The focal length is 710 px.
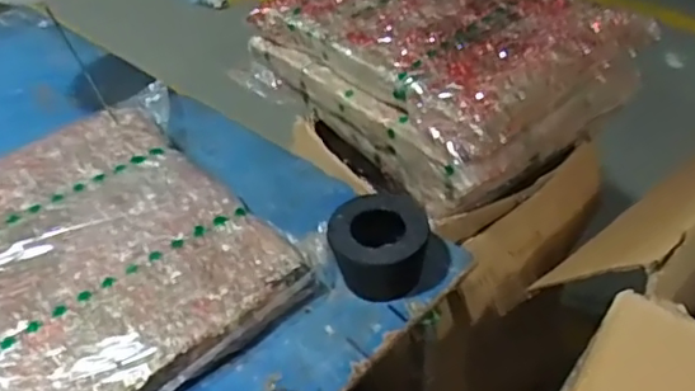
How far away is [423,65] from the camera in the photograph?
1.010m

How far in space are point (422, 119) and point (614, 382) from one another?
0.414 metres

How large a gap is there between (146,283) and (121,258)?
0.060 metres

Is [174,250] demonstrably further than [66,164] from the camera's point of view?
No

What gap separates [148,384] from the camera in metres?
0.729

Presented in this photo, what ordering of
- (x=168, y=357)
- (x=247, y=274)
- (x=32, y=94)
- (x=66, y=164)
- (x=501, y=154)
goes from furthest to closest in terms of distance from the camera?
(x=32, y=94)
(x=66, y=164)
(x=501, y=154)
(x=247, y=274)
(x=168, y=357)

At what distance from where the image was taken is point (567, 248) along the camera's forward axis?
117.5cm

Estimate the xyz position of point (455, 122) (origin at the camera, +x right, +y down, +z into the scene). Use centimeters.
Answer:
(14.1, -9.5, 91.9)

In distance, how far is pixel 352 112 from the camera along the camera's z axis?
1.089 m

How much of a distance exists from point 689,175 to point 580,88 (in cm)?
43.2

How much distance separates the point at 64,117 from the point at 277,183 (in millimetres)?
439

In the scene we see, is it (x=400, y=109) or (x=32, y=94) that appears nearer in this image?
(x=400, y=109)

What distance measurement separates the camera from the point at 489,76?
0.968 meters

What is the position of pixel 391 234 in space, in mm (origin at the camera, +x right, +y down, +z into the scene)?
(54, 47, 853)

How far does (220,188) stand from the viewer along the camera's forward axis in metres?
0.951

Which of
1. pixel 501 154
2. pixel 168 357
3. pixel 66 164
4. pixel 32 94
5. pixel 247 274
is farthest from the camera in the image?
pixel 32 94

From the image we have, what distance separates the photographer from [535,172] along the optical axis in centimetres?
106.1

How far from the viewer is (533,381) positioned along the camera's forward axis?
127.4 cm

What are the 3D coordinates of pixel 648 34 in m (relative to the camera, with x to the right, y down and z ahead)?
(0.464, -0.248, 1.077)

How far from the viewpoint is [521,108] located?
0.930m

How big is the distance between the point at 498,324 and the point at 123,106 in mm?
756

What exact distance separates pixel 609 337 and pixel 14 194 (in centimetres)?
79.9

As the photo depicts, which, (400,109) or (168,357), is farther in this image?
(400,109)
